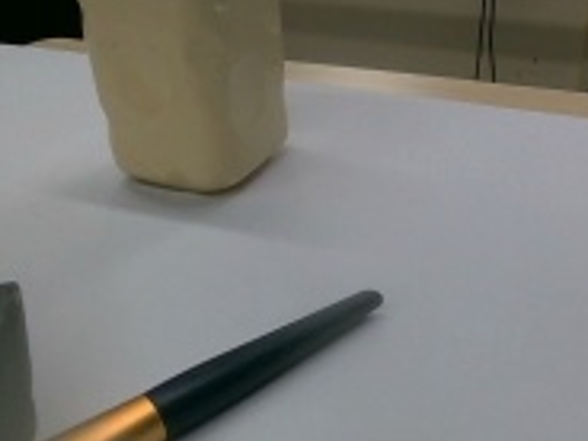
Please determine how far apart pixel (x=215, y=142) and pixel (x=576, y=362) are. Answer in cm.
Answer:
Just about 19.8 cm.
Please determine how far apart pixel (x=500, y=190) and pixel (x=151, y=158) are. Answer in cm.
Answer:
Just about 18.0 cm.
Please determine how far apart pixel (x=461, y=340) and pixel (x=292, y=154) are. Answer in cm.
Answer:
Just about 18.4 cm.
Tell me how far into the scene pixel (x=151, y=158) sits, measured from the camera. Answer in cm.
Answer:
The depth is 36.9 cm.
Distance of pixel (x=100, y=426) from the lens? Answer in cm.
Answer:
21.1 cm from the camera.
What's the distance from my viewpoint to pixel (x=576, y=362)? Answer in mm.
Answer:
About 239 mm.
